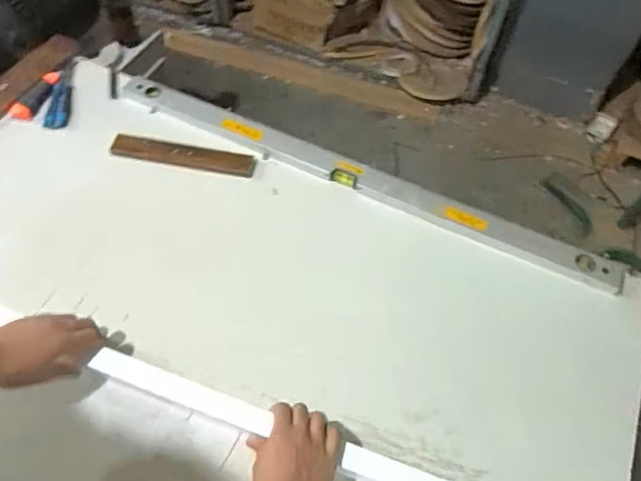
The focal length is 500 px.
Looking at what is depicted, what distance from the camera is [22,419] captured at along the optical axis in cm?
67.8

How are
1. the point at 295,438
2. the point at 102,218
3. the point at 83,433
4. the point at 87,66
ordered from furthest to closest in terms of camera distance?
1. the point at 87,66
2. the point at 102,218
3. the point at 83,433
4. the point at 295,438

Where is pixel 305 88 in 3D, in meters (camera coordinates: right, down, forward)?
(-0.063, -0.668, 2.207)

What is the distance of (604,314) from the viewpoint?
30.81 inches

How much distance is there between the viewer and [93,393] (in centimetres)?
70.1

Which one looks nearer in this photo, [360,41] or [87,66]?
[87,66]

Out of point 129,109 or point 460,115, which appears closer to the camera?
point 129,109

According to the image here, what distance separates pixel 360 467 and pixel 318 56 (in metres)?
1.92

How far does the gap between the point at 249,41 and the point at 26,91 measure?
1.41 meters

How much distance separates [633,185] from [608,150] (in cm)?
16.6

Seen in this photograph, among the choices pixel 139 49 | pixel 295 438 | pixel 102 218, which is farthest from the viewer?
pixel 139 49

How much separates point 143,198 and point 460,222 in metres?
0.56

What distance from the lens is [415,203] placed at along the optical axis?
876 mm

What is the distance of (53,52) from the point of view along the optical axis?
106.6 cm

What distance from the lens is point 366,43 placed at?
7.168 ft

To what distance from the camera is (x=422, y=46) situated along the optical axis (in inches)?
86.23

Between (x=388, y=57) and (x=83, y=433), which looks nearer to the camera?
(x=83, y=433)

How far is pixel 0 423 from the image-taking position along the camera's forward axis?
2.201ft

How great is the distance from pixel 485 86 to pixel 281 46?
2.952ft

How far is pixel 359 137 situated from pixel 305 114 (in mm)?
255

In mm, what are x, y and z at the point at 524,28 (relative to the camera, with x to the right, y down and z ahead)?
(787, -818, 1929)

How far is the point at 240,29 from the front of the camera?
7.398 ft

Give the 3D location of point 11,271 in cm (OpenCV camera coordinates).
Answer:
(-52.5, 5.3, 86.3)
